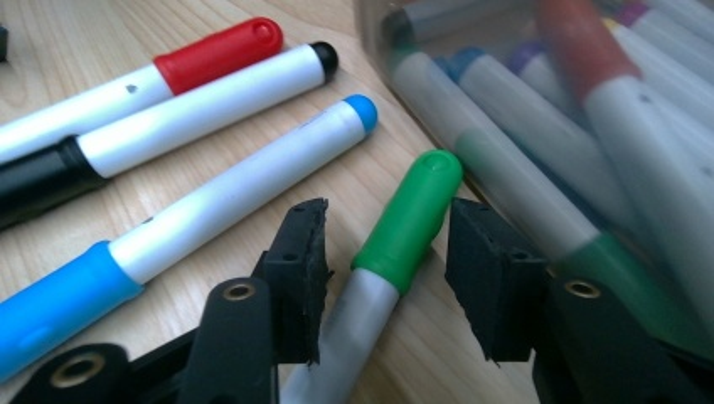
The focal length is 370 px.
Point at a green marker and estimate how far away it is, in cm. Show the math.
Location: (396, 244)
Endpoints: (354, 271), (402, 297)
Span in pixels = √((402 − 354)² + (297 − 271)²) = 55 px
Actual span ≈ 1.5 cm
Depth = focal length × actual span ÷ span in pixels = 370 × 1.5 ÷ 55 = 10.1 cm
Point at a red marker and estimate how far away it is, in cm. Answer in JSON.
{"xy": [169, 68], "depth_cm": 12.3}
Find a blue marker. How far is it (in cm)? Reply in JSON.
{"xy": [211, 219], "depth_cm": 10.1}
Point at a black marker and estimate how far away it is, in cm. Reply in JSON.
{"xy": [202, 96], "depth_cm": 11.9}
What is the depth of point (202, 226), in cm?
10.0
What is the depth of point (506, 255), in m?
0.066
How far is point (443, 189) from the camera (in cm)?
11.0
